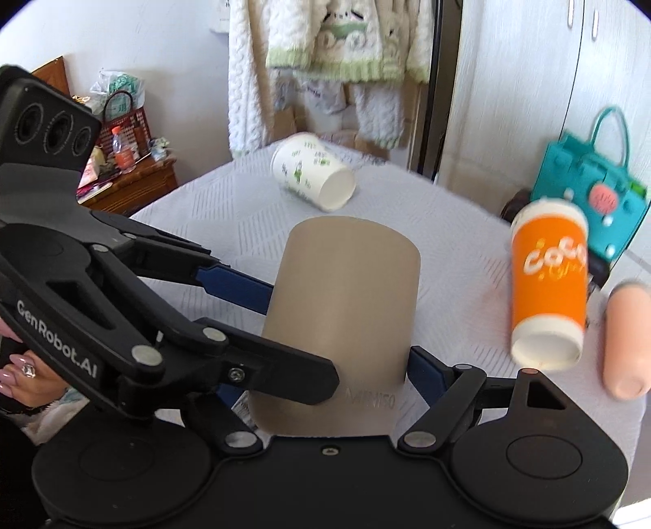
Compare the depth of the point at (159, 248) and the point at (289, 372); which is closer to the camera?
point at (289, 372)
Compare the depth of the point at (324, 118) and the point at (202, 312); which is closer to the camera?
point at (202, 312)
Compare the depth of the point at (476, 138) and the point at (494, 344); which is closer to the camera?
point at (494, 344)
what depth is the point at (404, 148) at
In inches, please.
43.0
Can you measure the point at (324, 118) to the point at (476, 138) in inches?
28.9
Measure the point at (404, 148) to the point at (159, 248), straight line. In inches, please.
45.4
If you measured straight from the point at (289, 372) to the point at (202, 312) with a ruler, what would you get in inches?
6.6
